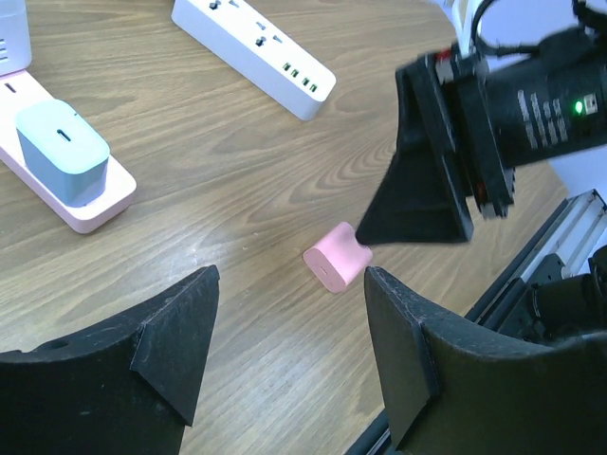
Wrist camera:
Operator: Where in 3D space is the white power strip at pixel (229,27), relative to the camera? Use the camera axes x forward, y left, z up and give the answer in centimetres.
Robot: (32.4, 6.8, 18.0)
